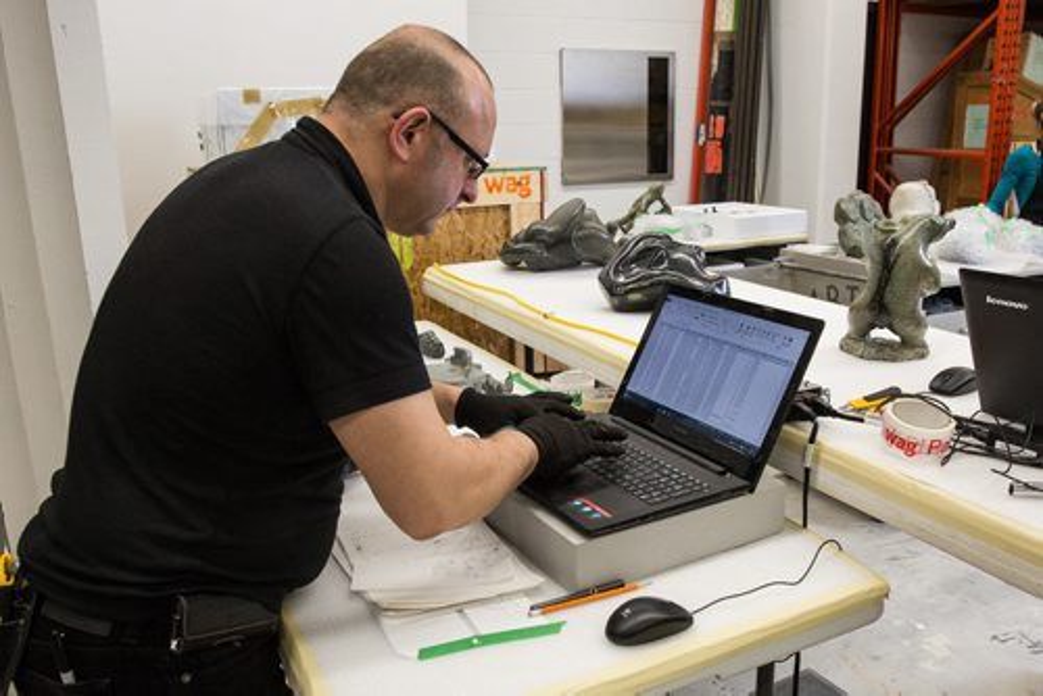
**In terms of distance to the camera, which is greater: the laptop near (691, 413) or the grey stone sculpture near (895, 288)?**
I think the grey stone sculpture.

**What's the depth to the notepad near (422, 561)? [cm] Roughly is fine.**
Estimated at 171 cm.

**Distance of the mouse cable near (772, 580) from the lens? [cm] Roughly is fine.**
Roughly 167 cm.

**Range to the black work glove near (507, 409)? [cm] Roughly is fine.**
Depth: 192 cm.

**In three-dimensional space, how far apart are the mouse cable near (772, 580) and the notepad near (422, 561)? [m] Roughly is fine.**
~0.46 m

